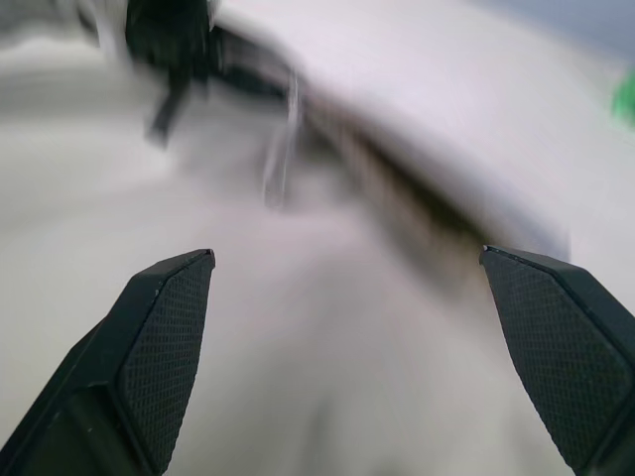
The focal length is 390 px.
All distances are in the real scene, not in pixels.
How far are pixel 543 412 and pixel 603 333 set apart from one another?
0.076ft

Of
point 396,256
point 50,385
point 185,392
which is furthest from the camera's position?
point 396,256

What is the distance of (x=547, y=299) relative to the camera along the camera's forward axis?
0.246 feet

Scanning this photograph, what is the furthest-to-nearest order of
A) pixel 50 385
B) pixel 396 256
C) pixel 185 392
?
pixel 396 256
pixel 185 392
pixel 50 385

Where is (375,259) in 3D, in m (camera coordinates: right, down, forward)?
(0.036, 0.013, 0.226)

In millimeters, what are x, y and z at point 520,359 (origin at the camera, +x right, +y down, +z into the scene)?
(45, 26, 84)

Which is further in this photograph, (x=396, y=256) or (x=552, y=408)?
(x=396, y=256)

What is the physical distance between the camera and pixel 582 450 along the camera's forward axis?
6.5 cm

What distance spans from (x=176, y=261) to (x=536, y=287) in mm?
77

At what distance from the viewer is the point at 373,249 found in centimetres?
23.1

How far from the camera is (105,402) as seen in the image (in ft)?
0.186

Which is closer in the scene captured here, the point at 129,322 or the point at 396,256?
the point at 129,322

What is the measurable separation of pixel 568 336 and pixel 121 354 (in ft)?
0.247

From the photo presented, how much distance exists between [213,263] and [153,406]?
4.6 centimetres

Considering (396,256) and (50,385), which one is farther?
(396,256)

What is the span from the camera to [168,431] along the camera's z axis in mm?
71

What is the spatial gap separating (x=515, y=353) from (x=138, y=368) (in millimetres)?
77

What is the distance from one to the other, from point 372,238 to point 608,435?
0.180 m

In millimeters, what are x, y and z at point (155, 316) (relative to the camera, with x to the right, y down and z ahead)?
(-27, 14, 68)

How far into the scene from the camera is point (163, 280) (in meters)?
0.074

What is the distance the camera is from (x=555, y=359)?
0.072 metres

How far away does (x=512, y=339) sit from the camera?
8.7 centimetres

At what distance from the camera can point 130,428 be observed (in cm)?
6.0
